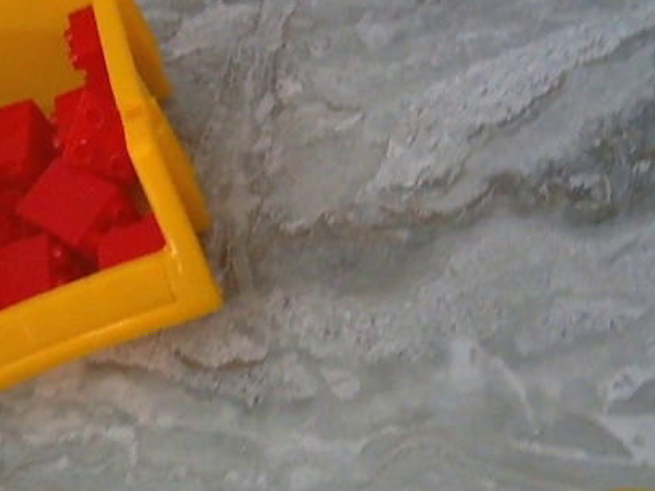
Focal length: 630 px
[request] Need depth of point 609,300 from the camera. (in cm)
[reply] About 23.9 cm.
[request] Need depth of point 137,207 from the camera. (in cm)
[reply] About 28.0 cm.
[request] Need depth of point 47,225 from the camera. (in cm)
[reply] About 25.8 cm.
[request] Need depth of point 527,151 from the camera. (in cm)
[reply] About 27.7 cm.
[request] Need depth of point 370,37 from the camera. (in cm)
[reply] About 32.6 cm.
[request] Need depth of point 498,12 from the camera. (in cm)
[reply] About 31.8 cm.
